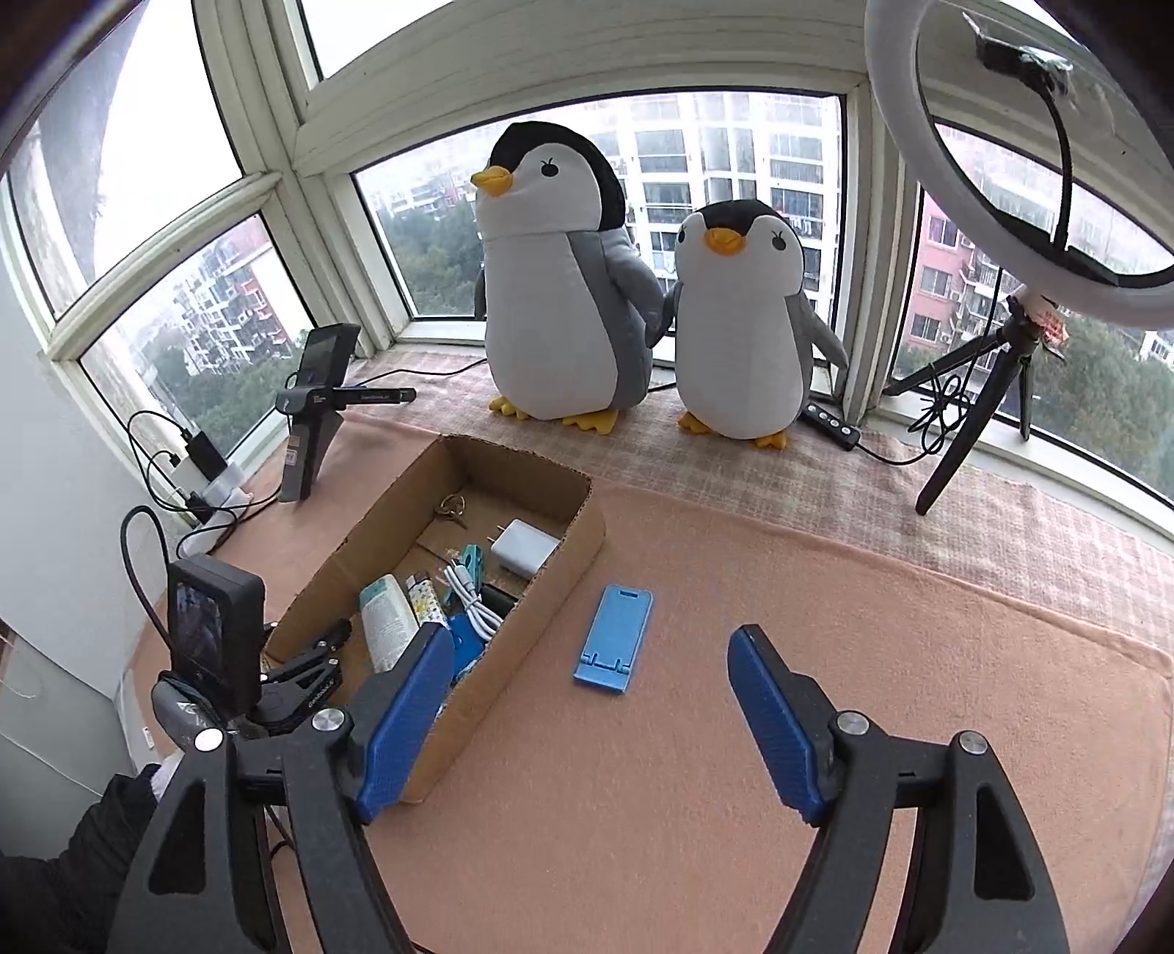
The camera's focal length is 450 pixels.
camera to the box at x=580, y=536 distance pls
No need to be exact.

0.31 metres.

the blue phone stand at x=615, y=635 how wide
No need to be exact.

0.04 metres.

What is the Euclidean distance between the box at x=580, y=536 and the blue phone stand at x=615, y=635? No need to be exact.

0.07 metres.

